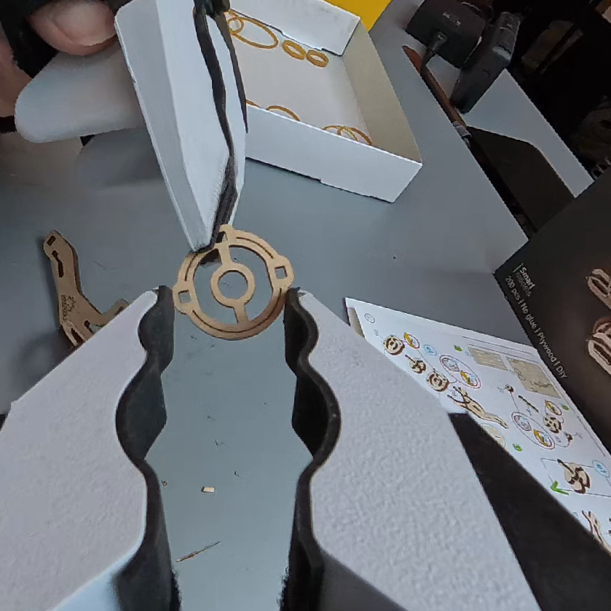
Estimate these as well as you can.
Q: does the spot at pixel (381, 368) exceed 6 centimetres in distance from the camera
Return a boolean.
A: true
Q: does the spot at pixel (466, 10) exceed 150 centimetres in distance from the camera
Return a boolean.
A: false
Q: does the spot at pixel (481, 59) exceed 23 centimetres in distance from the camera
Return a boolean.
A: true
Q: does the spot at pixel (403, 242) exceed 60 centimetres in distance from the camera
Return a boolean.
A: false
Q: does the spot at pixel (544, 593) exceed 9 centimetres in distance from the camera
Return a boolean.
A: false
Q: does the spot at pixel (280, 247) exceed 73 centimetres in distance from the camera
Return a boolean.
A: false
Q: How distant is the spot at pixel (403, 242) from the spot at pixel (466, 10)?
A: roughly 43.0 centimetres
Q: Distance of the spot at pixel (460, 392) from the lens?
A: It's about 30.5 centimetres away.
